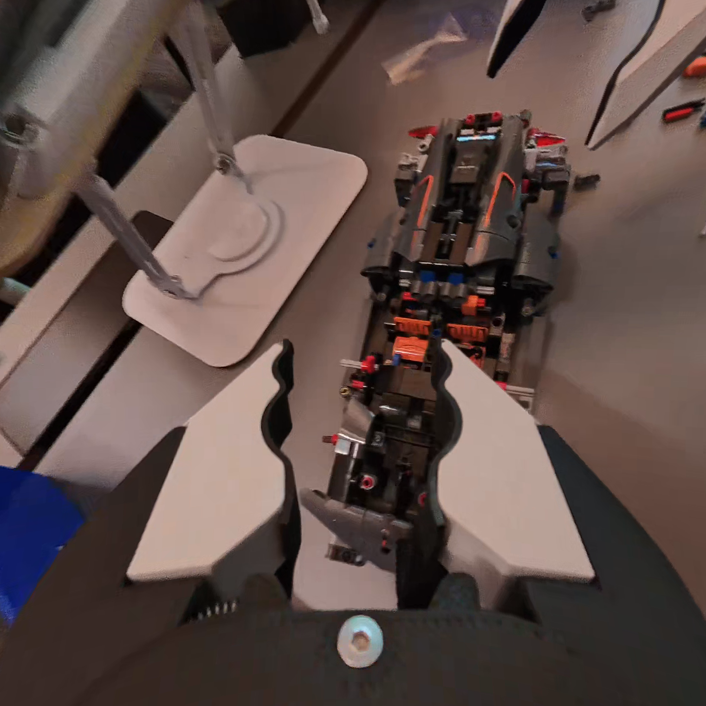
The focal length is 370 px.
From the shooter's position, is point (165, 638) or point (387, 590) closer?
point (165, 638)

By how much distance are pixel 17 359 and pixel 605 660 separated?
50.5 cm

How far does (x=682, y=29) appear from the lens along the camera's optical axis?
0.137 metres

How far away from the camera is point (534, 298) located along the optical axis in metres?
0.228

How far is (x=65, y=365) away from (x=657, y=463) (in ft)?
1.546

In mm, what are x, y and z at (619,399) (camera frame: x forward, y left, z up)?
(211, -156, -28)

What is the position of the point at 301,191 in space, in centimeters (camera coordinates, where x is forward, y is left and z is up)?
(35.6, 4.5, 14.5)

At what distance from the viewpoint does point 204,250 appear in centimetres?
35.9

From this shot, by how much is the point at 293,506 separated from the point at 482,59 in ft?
1.415

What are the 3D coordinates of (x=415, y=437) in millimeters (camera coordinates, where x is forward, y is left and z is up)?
(202, -35, -47)

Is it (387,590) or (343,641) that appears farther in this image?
(387,590)

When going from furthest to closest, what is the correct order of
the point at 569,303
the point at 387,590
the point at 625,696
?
the point at 569,303 → the point at 387,590 → the point at 625,696

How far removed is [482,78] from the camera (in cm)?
34.9

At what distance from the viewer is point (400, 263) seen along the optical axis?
24.7 centimetres

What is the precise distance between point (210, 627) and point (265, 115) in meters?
0.482

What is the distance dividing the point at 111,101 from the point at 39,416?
29.0 centimetres

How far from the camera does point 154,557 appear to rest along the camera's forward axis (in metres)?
0.061

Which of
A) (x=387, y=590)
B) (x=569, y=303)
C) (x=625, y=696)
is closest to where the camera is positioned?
(x=625, y=696)

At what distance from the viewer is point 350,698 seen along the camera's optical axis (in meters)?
0.041

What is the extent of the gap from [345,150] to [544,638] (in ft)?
1.289

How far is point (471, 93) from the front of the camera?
346mm

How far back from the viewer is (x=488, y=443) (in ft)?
0.275

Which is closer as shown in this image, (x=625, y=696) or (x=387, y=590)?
(x=625, y=696)
